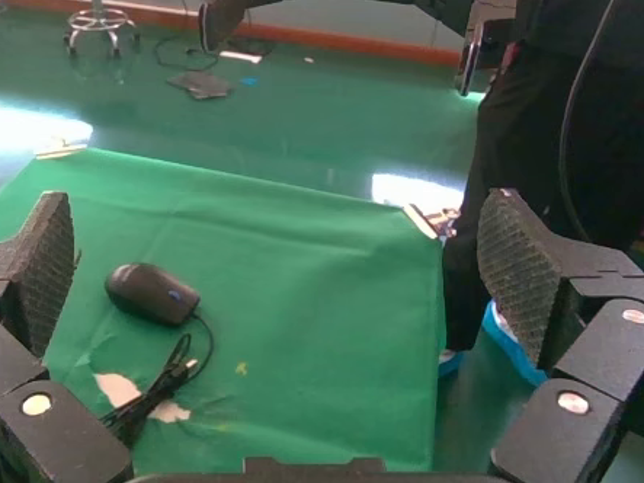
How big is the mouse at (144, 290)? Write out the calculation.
True size ≈ 10.7 cm
Edge pixels: (108, 276), (200, 312)
Size in pixels = √((200 - 108)² + (312 - 276)²) = 99 px
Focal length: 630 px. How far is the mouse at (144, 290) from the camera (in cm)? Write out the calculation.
Distance = focal length · true size / size in pixels = 630 · 10.7 / 99 = 68.1 cm
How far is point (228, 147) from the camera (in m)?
2.520
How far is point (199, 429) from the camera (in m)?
0.568
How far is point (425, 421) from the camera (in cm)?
58.7
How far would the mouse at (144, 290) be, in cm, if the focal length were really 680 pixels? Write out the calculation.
Distance = focal length · true size / size in pixels = 680 · 10.7 / 99 = 73.5 cm
